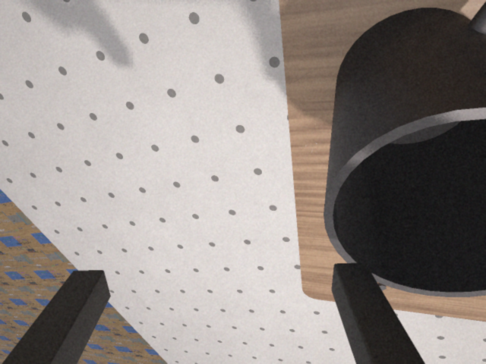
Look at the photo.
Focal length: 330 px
- Please report the distance between the lens and point (x=203, y=41). Use cm. Use a full sentence.
- Point (x=203, y=41) has a depth from the camera of 19.4 cm.
- What distance separates point (x=26, y=266) from the camera in cm? Use a full sentence.
- The range from the camera to point (x=26, y=266) is 190.8 cm.
- how far away is point (x=215, y=290) from the camera in this shot
Use cm. Use a full sentence.
- Point (x=215, y=290) is at a depth of 35.9 cm.
- The mug at pixel (x=419, y=174): more than 36 cm from the lens or not?
- no
- Camera-to-point (x=384, y=199) range in cm? Use a full sentence.
- The depth of point (x=384, y=199) is 15.9 cm.
